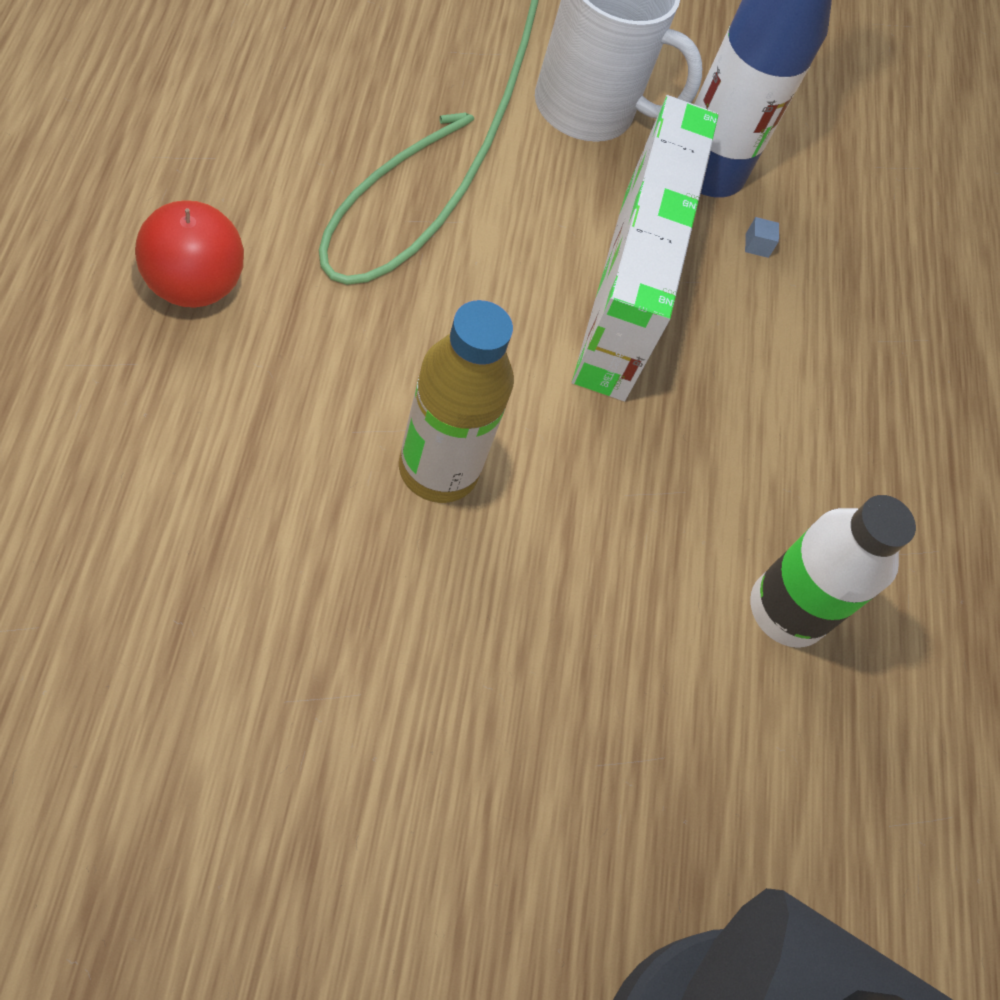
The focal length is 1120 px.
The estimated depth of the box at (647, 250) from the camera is 67 cm.
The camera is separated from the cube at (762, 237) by 80 cm.
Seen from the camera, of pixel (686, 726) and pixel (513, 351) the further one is pixel (513, 351).
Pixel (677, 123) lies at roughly 73 cm from the camera.
